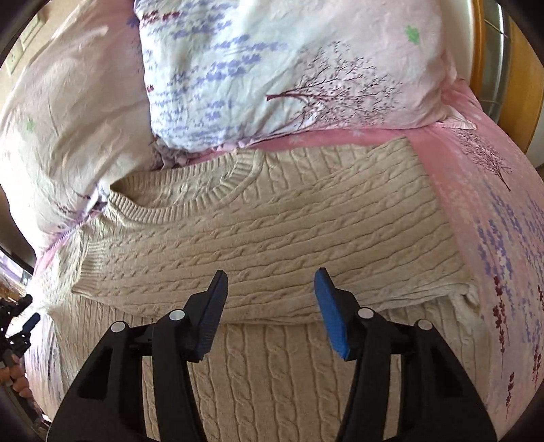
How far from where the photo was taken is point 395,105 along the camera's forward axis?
172 mm

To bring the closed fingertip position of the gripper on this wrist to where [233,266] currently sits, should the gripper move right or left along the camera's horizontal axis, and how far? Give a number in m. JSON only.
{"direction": "left", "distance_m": 0.031}

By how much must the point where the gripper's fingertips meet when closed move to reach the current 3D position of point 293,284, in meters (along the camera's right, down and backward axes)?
(0.014, 0.007, -0.009)

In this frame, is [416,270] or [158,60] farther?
[158,60]

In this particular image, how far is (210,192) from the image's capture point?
21.2cm

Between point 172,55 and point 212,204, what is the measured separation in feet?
0.537

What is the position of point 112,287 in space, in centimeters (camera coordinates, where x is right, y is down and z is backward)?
(-17.5, 7.3, -17.2)

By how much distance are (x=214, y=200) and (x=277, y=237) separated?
82mm

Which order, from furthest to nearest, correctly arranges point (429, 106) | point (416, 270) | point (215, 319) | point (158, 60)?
point (429, 106) > point (158, 60) > point (416, 270) > point (215, 319)

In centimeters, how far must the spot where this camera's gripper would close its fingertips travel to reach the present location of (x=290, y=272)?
1.9

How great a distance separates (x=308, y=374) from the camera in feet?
0.336

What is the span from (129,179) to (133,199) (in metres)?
0.028

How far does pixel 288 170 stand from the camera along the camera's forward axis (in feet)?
0.657

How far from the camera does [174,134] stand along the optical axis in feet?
0.694

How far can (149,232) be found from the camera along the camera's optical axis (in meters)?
0.205

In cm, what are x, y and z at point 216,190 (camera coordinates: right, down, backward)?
(-5.8, -3.2, -21.2)

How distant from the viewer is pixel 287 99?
18.2 cm

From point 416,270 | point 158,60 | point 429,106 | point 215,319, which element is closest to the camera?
point 215,319

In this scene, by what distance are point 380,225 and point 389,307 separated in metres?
0.060

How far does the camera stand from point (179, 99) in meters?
0.176

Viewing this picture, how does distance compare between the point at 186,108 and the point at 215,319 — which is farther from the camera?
the point at 186,108

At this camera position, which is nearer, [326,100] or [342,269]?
[342,269]

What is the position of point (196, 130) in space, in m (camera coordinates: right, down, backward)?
(-0.084, -0.101, -0.207)

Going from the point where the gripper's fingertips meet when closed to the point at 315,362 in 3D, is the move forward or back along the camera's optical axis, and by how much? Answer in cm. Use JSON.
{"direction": "back", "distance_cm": 2.3}

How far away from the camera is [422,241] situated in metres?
0.119

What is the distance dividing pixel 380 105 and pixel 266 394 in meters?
0.271

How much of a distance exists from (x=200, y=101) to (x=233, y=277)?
0.173 m
